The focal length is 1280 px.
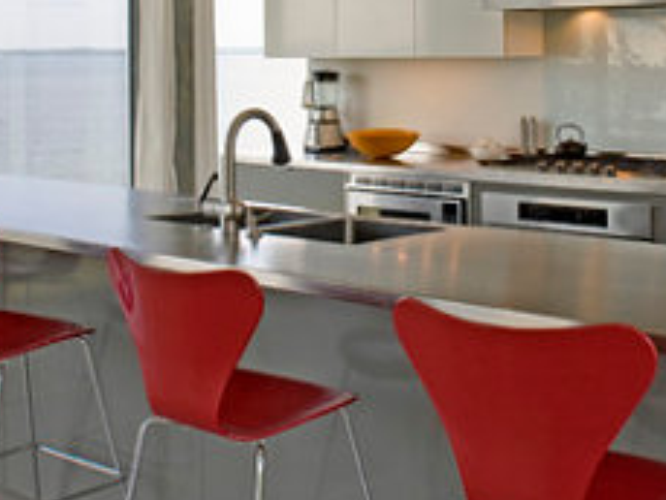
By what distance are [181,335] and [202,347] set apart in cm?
6

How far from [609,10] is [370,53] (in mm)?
1180

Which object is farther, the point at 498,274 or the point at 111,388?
the point at 111,388

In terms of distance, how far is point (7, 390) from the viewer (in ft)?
13.9

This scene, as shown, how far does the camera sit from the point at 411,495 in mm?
2968

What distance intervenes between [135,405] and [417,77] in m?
3.15

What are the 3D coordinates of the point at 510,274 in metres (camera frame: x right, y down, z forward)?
(0.40, 0.06, 2.88)

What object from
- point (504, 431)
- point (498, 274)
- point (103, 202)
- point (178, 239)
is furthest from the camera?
point (103, 202)

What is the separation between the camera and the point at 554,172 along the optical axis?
5342mm

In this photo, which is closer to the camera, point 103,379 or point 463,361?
point 463,361

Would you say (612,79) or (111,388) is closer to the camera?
(111,388)

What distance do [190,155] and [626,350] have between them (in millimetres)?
5790

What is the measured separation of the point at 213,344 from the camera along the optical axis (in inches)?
105

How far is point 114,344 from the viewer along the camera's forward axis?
383 centimetres

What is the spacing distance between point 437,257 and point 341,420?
0.46 metres

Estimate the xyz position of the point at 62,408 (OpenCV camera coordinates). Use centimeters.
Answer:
(-84, 50, 403)

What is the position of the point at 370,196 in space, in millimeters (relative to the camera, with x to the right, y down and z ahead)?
(173, -245, 5841)

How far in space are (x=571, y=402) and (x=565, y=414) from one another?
24 millimetres

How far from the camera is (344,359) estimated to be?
311 centimetres

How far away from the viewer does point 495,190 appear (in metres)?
5.34

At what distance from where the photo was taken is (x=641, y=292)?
2.64 metres

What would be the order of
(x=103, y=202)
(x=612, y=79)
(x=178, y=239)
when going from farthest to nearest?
(x=612, y=79) > (x=103, y=202) > (x=178, y=239)

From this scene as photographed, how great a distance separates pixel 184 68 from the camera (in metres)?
7.51
